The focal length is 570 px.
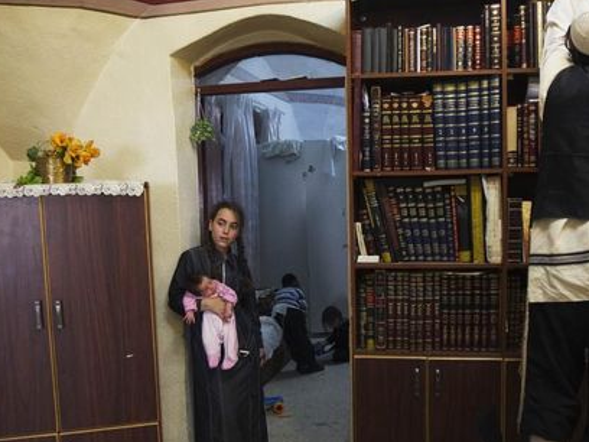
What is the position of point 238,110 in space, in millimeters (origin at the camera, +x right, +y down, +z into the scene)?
(-445, -886, 4644)

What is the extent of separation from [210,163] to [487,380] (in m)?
1.76

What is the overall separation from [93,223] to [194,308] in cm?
55

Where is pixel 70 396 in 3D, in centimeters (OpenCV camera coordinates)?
(-91, 72, 230)

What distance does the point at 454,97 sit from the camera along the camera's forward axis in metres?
2.12

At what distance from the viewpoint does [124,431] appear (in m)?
2.36

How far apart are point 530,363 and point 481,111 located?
971 millimetres

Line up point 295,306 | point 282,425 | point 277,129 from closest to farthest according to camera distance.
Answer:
point 282,425 → point 295,306 → point 277,129

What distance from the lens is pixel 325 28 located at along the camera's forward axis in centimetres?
246

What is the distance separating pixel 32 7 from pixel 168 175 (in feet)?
2.81

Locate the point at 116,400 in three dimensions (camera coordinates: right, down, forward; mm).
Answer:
(-741, 749, 2348)

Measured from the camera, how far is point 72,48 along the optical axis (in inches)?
99.1

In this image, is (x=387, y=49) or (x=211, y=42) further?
(x=211, y=42)

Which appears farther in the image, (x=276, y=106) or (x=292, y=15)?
(x=276, y=106)

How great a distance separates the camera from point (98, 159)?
2683 mm

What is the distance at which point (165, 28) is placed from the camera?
2.60 metres

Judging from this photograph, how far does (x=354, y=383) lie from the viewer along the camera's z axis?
2186 millimetres

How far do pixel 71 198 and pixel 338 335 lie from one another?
2.98 metres

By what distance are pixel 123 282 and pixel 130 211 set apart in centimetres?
29

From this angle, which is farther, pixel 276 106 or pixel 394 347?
pixel 276 106

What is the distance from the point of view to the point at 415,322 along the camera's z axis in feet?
7.22

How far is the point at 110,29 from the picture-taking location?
256 centimetres

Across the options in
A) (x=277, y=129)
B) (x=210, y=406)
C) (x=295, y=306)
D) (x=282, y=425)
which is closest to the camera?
(x=210, y=406)
